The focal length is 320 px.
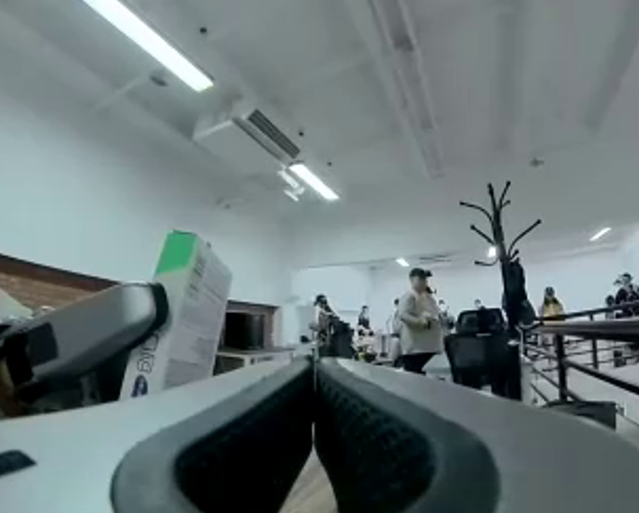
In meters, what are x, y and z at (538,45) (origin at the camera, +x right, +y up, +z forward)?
(1.626, 1.451, 1.728)

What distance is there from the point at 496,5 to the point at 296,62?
1460 millimetres

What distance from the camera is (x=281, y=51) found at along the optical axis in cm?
198.6

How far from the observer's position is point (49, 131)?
6.411ft

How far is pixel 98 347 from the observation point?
0.411 feet

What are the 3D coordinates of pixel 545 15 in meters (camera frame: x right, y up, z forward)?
(1.530, 1.507, 1.474)

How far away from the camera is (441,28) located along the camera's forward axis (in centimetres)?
171.0

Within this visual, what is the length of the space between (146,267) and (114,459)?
3.181 meters

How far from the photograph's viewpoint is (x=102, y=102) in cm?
222.5

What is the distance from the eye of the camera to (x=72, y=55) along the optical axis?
1.769m

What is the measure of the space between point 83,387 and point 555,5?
8.625 ft

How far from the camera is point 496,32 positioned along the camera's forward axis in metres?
1.681

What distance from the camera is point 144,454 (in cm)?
5.8

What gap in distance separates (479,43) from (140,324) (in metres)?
2.551

